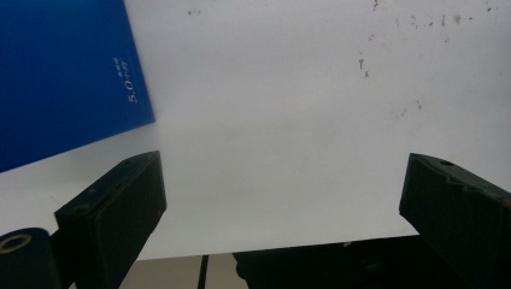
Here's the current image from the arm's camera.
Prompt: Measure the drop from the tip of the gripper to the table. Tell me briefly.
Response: The tips are 117 mm up.

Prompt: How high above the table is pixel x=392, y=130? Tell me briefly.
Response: It's 0 mm up.

